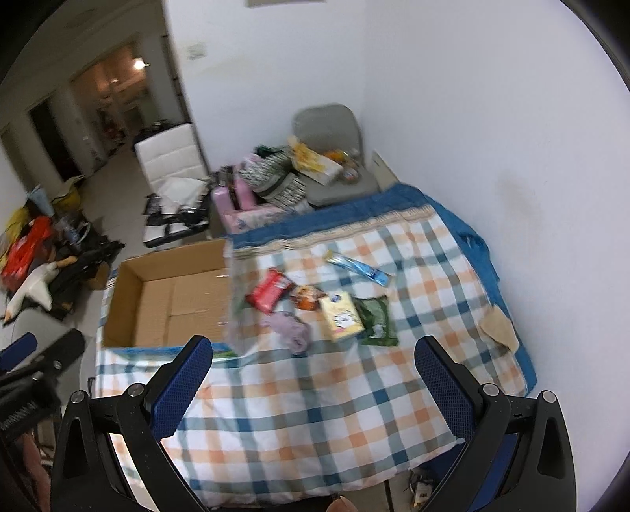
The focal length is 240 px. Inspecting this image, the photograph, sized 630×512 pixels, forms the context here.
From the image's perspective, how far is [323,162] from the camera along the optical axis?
1.23 metres

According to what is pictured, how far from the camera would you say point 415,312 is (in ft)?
1.73

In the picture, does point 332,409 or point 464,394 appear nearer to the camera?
point 464,394

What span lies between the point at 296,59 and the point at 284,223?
96.6 centimetres

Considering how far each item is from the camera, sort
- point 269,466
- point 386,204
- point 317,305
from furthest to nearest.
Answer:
point 386,204 > point 317,305 > point 269,466

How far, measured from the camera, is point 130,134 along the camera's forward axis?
2993mm

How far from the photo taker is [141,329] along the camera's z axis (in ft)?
1.64

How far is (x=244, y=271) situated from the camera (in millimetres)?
589

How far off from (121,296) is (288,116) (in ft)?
4.03

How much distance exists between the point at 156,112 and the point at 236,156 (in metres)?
3.29

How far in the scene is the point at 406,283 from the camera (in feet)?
1.83

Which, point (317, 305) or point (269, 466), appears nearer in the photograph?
point (269, 466)

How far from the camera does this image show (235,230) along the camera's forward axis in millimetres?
1285

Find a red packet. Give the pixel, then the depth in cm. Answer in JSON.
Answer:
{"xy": [270, 290], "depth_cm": 53.8}

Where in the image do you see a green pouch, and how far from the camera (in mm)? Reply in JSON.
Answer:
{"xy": [376, 321], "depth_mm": 475}

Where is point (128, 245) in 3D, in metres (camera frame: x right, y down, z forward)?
(-1.617, -0.182, 1.666)

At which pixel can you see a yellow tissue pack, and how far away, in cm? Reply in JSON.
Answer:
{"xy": [341, 318], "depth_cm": 47.4}

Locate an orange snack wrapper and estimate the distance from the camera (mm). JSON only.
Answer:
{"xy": [309, 298], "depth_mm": 511}

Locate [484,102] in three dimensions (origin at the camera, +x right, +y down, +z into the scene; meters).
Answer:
(0.446, -0.427, 0.400)

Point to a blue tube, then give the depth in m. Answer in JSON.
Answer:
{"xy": [360, 268], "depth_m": 0.564}

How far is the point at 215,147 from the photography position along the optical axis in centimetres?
123.9

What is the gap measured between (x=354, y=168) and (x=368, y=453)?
1300 mm
